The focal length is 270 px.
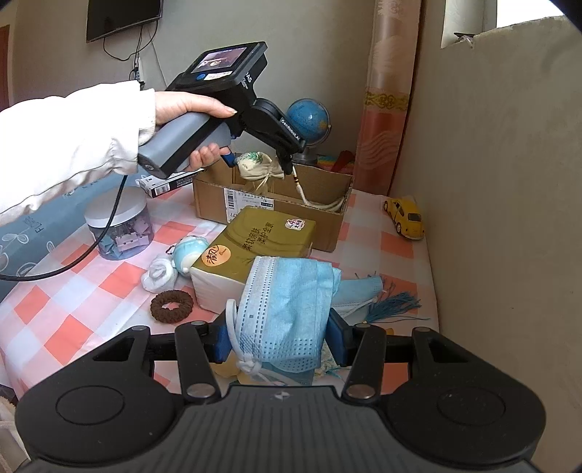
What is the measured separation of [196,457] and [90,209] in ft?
1.273

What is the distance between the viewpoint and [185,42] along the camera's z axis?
1.095 metres

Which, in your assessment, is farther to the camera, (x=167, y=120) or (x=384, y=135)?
(x=384, y=135)

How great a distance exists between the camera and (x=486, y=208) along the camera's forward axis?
0.748 feet

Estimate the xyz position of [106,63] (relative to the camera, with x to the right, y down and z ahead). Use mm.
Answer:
(-1197, -1273, 1228)

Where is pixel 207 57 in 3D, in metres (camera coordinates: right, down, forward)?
(-0.081, -0.210, 0.234)

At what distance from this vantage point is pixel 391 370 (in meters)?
0.231

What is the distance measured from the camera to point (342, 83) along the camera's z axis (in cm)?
107.8

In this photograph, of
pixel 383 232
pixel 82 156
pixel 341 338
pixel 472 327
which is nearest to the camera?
pixel 341 338

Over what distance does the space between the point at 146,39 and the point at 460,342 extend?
1891mm

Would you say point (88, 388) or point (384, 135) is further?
point (384, 135)

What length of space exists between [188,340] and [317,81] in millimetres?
1329

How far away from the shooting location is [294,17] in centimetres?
92.0

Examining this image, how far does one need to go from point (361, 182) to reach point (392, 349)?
2.987 feet

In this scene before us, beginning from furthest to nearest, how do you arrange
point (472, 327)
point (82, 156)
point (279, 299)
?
point (472, 327)
point (82, 156)
point (279, 299)

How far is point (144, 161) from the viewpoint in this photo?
7.81 inches

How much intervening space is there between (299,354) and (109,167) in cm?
21.4

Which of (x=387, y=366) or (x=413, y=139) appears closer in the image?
(x=387, y=366)

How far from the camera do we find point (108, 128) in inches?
6.77

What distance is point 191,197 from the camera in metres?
0.486

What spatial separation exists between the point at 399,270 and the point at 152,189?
1.492 ft

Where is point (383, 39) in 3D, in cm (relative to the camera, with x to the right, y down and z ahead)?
(31.4, -64.5, 60.3)

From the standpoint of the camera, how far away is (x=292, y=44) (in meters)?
1.016
